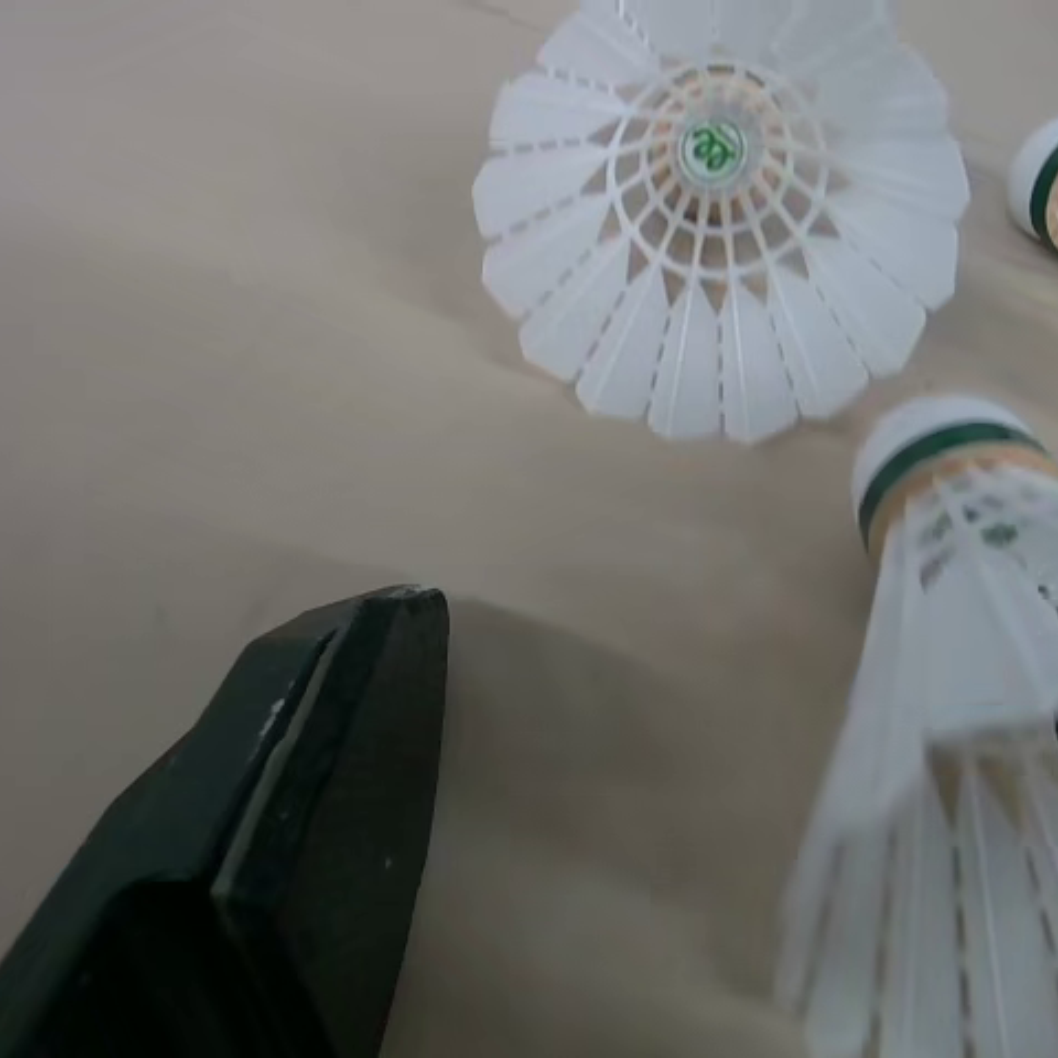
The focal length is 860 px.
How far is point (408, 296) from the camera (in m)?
0.141
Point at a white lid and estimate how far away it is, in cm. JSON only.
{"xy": [1043, 142], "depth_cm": 18.3}
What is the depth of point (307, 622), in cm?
7.7
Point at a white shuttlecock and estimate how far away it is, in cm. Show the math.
Position in the image: (721, 192)
Edge pixels: (479, 221), (955, 221)
Span in the image = 955 − 479 = 476 px
Actual span ≈ 7.2 cm
Depth = focal length × actual span ÷ span in the image = 860 × 7.2 ÷ 476 = 13.0 cm
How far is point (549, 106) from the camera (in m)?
0.133
